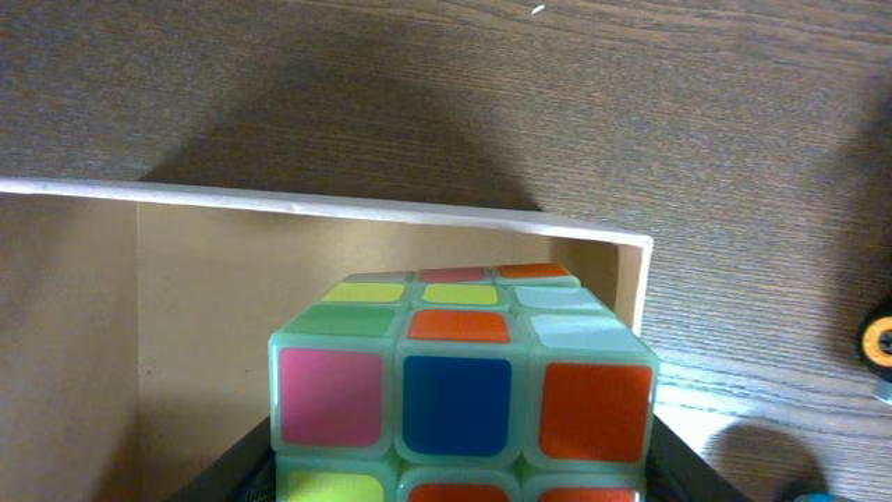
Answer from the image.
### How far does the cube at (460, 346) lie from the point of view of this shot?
6.5 centimeters.

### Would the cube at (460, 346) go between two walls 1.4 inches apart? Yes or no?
yes

